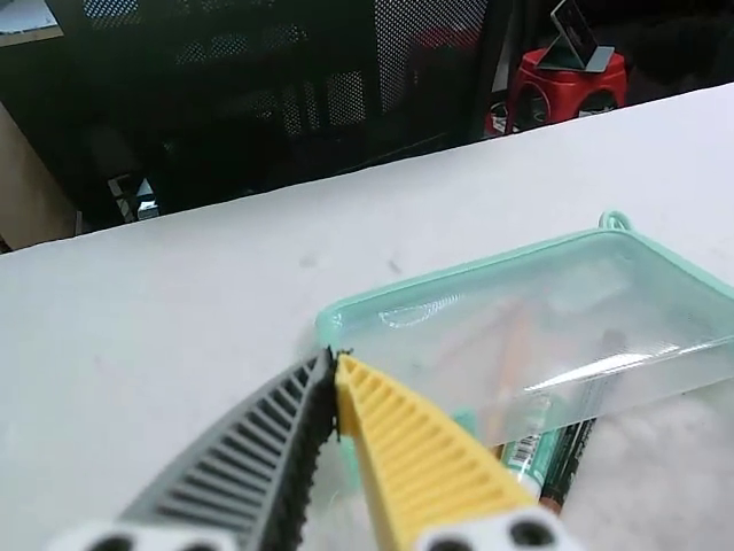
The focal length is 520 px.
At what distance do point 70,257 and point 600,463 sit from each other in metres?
0.418

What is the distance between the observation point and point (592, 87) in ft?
5.264

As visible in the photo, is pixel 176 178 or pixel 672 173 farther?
pixel 176 178

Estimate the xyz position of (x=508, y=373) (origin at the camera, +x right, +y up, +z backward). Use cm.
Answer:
(7.8, -5.5, -28.7)

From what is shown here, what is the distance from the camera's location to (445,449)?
0.100 meters

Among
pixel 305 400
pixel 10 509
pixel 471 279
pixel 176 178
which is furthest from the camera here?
pixel 176 178

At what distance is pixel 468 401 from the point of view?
0.904ft

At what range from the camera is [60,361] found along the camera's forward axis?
337mm

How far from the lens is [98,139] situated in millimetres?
1085

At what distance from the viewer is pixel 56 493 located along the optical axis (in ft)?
0.855

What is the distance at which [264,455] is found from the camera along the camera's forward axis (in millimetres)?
96

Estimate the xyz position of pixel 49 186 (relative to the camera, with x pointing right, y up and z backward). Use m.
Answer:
(-0.702, 0.192, -1.151)

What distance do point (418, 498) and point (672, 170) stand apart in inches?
17.50

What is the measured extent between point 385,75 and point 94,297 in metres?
0.380

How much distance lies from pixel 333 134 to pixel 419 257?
0.280 m

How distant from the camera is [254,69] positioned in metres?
0.521

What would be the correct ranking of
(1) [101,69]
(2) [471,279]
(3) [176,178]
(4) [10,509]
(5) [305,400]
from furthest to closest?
(3) [176,178]
(1) [101,69]
(2) [471,279]
(4) [10,509]
(5) [305,400]

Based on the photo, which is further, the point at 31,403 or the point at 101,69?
the point at 101,69

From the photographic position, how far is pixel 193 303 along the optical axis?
368 mm

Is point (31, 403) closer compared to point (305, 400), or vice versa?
point (305, 400)

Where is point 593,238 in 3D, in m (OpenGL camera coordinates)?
(0.157, 0.024, -0.360)

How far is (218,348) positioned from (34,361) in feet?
0.407

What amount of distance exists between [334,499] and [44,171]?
1184 mm
